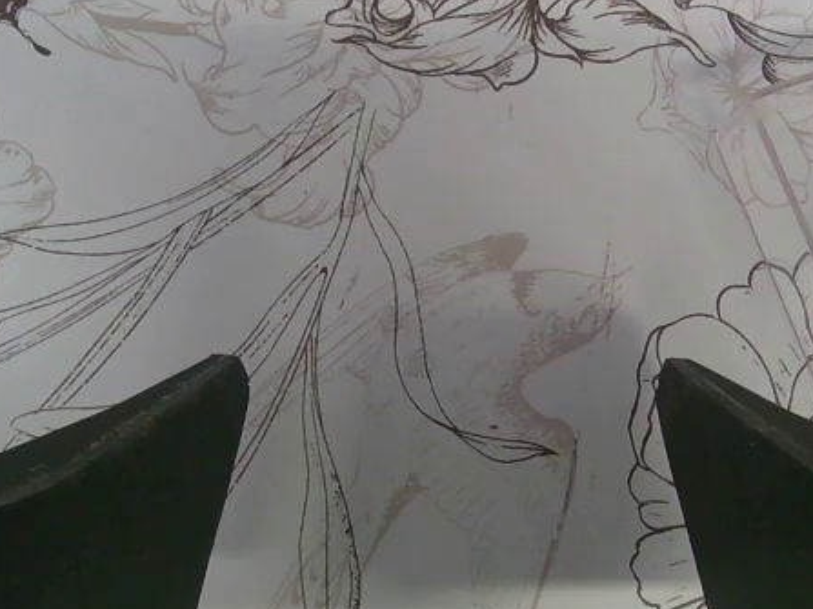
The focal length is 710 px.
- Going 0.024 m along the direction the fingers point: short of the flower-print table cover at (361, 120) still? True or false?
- True
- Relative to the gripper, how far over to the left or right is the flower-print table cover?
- Left: 0.017 m
